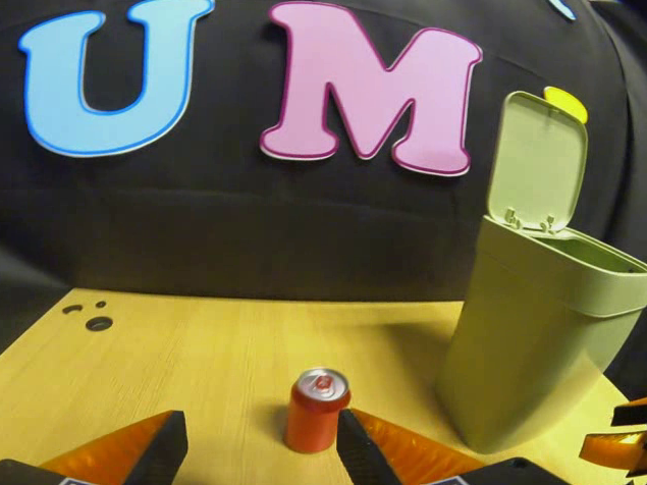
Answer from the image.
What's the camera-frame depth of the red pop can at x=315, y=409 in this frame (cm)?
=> That's 27.2 cm.
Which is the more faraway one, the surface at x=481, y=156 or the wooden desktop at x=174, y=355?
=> The surface at x=481, y=156, I'd say.
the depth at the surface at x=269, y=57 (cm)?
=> Around 40.4 cm.
